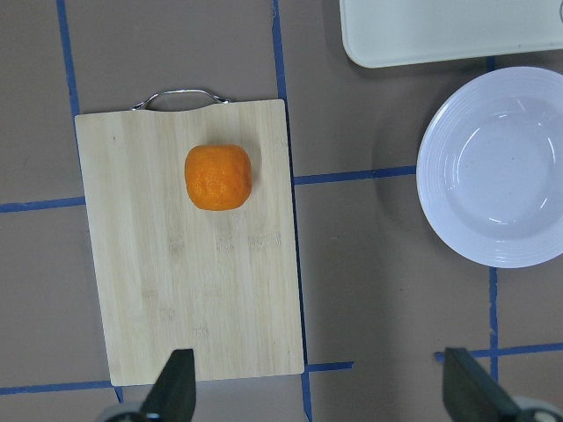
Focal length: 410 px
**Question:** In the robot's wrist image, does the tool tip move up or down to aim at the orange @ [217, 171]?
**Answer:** Direction: up.

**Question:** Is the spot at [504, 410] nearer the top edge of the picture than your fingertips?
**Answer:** No.

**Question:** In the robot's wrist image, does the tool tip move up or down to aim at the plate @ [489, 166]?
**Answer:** Direction: up.

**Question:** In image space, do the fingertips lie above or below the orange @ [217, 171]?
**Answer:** The fingertips appear below the orange @ [217, 171] in the photo.

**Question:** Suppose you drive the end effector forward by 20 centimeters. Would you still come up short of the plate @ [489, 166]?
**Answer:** Yes.

